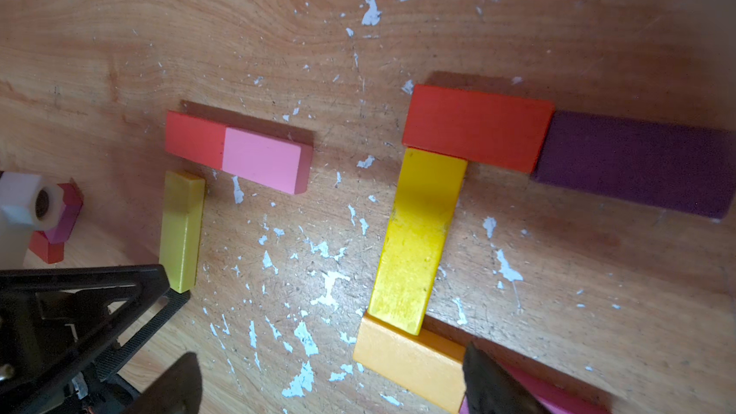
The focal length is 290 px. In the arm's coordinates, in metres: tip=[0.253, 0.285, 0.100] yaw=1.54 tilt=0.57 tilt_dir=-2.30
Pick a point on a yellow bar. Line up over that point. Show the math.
Yellow bar: pixel (418, 240)
Where the gripper would land: (392, 287)
Offset right in the image ≈ 0.013 m
Offset up in the image ≈ 0.025 m
Image right, in the arm's axes = (cos(yaw), sin(yaw)) = (cos(1.54), sin(1.54)) = (0.031, 1.000)
Image up, in the arm's axes = (-sin(yaw), cos(yaw)) = (-1.000, 0.031)
Move = offset right · image right + offset up · image up = 0.013 · (0.031, 1.000) + 0.025 · (-1.000, 0.031) = (-0.025, 0.014) m
Target = tip + move = (0.253, 0.285) + (-0.025, 0.014) = (0.228, 0.299) m
Distance to move = √((-0.025)² + 0.014²) = 0.029 m
Lined up before the move (within 0.02 m)? 0.029 ≥ 0.02, so no
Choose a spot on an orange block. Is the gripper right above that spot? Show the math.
Orange block: pixel (410, 366)
Where the gripper would land: (392, 287)
Offset right in the image ≈ 0.010 m
Offset up in the image ≈ -0.041 m
Image right, in the arm's axes = (cos(yaw), sin(yaw)) = (cos(1.54), sin(1.54)) = (0.031, 1.000)
Image up, in the arm's axes = (-sin(yaw), cos(yaw)) = (-1.000, 0.031)
Move = offset right · image right + offset up · image up = 0.010 · (0.031, 1.000) + (-0.041) · (-1.000, 0.031) = (0.041, 0.009) m
Target = tip + move = (0.253, 0.285) + (0.041, 0.009) = (0.294, 0.294) m
Distance to move = √(0.041² + 0.009²) = 0.042 m
Lined up (within 0.02 m)? 0.042 ≥ 0.02, so no
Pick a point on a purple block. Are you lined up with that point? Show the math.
Purple block: pixel (640, 163)
Where the gripper would land: (392, 287)
Offset right in the image ≈ 0.094 m
Offset up in the image ≈ 0.062 m
Image right, in the arm's axes = (cos(yaw), sin(yaw)) = (cos(1.54), sin(1.54)) = (0.031, 1.000)
Image up, in the arm's axes = (-sin(yaw), cos(yaw)) = (-1.000, 0.031)
Move = offset right · image right + offset up · image up = 0.094 · (0.031, 1.000) + 0.062 · (-1.000, 0.031) = (-0.059, 0.096) m
Target = tip + move = (0.253, 0.285) + (-0.059, 0.096) = (0.194, 0.381) m
Distance to move = √((-0.059)² + 0.096²) = 0.113 m
Lined up (within 0.02 m)? 0.113 ≥ 0.02, so no
